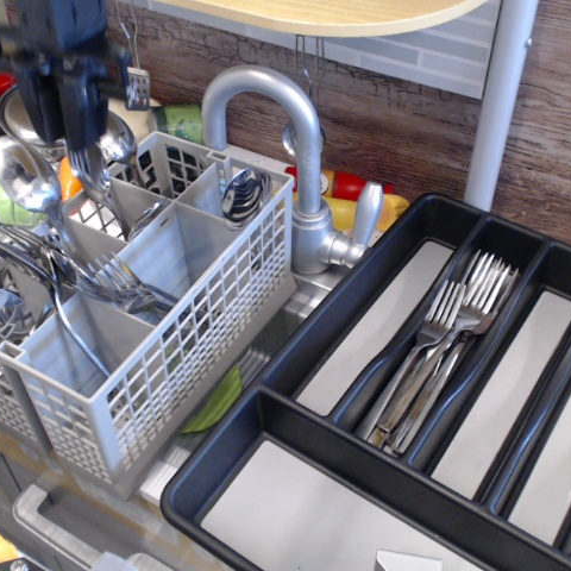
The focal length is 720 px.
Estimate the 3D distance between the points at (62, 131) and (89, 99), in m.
0.051
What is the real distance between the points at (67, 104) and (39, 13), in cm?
5.1
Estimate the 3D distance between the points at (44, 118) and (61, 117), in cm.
1.5
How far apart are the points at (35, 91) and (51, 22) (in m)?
0.049
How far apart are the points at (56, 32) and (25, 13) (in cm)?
2.1
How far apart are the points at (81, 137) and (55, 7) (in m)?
0.076
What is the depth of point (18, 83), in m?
0.431
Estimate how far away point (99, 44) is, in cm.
41.4
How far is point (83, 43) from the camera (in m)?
0.414
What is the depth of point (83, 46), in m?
0.410
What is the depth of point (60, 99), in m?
0.454
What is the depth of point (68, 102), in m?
0.423
